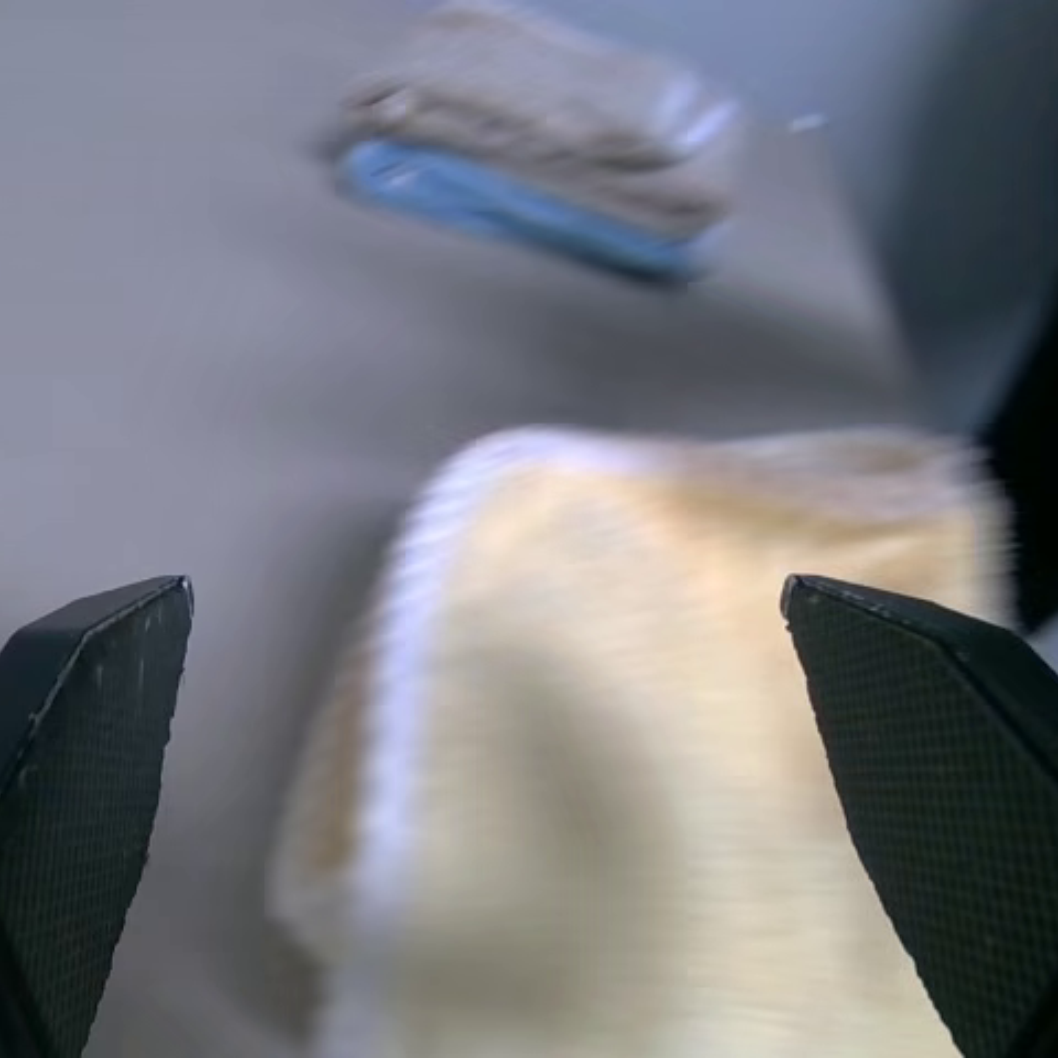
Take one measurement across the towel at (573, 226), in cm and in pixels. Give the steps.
Actual size ≈ 16.6 cm
Edge pixels: (345, 159), (706, 266)
Size in the image = √((706 − 345)² + (266 − 159)²) = 377 px
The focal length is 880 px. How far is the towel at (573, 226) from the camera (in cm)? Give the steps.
Depth = focal length × actual size ÷ size in the image = 880 × 16.6 ÷ 377 = 38.7 cm
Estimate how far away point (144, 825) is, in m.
0.09
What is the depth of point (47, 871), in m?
0.07
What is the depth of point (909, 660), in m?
0.08
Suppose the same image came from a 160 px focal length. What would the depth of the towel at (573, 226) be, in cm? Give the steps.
Depth = focal length × actual size ÷ size in the image = 160 × 16.6 ÷ 377 = 7.0 cm
